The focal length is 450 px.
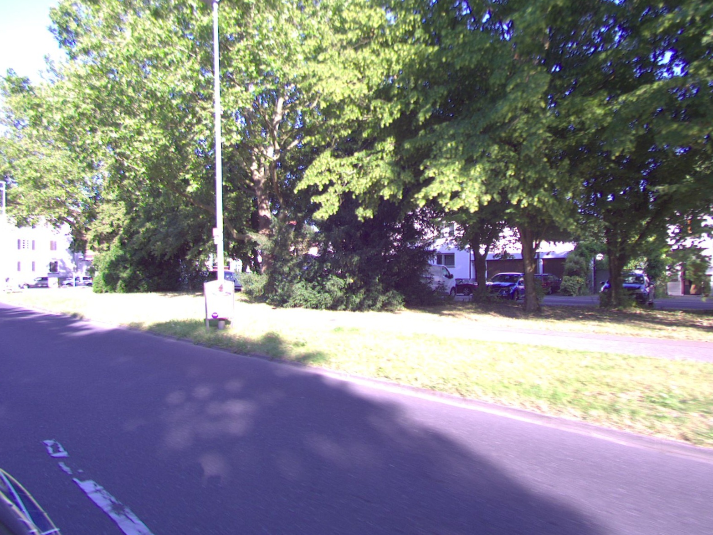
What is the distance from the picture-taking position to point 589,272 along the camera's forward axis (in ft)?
104

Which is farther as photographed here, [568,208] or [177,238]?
[177,238]

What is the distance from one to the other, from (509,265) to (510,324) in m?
27.8

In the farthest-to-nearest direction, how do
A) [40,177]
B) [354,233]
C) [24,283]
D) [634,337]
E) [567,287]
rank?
1. [24,283]
2. [40,177]
3. [567,287]
4. [354,233]
5. [634,337]

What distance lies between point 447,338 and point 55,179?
1357 inches

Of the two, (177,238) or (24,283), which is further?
(24,283)

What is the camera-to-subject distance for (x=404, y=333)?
10.2 meters

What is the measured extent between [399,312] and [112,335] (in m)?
9.17

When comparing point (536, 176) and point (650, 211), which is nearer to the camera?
point (536, 176)

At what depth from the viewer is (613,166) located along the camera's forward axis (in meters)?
12.5

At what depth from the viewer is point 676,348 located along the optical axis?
7954mm

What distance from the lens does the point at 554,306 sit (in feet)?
62.5

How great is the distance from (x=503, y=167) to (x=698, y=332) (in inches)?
224

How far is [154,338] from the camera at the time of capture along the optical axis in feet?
36.8

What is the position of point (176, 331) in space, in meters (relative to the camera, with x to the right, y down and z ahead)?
(-4.47, 1.55, 11.52)

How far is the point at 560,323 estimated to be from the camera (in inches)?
476

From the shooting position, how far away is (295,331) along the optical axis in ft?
34.6

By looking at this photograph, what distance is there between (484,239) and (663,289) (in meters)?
8.68

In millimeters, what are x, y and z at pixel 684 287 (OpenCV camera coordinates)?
(22086, 1295, 29755)

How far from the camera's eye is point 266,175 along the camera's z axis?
970 inches

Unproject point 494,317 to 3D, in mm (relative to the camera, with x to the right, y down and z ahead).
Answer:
(4658, 1642, 15161)

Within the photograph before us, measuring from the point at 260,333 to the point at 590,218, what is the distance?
9675mm

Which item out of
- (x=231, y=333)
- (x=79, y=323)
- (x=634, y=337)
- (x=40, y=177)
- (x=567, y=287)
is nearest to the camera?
(x=634, y=337)
